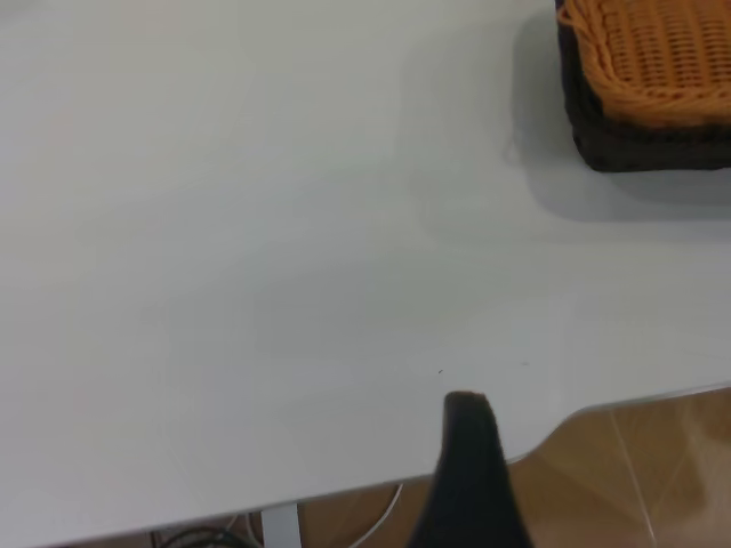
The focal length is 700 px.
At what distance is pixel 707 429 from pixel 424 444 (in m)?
1.048

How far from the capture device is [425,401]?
0.484 m

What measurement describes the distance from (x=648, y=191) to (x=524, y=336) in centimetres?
15.5

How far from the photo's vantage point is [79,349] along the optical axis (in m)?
0.510

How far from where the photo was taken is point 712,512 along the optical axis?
1.268 m

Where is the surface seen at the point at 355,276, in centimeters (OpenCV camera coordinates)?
(-1.3, -0.4, 52.4)

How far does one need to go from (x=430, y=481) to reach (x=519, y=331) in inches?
4.81

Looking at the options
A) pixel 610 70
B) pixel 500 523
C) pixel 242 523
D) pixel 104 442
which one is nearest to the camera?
pixel 500 523

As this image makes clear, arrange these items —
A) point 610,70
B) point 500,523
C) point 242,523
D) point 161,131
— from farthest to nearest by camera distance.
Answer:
point 242,523 > point 161,131 > point 610,70 > point 500,523

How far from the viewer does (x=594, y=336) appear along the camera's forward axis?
0.497 metres

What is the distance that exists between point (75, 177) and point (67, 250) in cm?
6.6

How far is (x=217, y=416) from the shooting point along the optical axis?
1.595ft

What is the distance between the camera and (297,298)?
1.702 ft

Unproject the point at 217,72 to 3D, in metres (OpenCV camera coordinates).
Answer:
(-0.134, -0.181, 0.605)

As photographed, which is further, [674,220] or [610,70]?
[674,220]

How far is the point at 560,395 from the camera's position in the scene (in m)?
0.481

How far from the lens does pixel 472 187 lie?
1.803 feet

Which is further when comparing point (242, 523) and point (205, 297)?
point (242, 523)

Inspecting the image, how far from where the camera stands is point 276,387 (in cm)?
49.2

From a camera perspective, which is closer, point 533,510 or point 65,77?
point 65,77

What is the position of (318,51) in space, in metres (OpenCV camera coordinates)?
(-0.048, -0.200, 0.610)

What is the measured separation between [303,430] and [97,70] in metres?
0.368

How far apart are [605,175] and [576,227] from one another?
0.053m
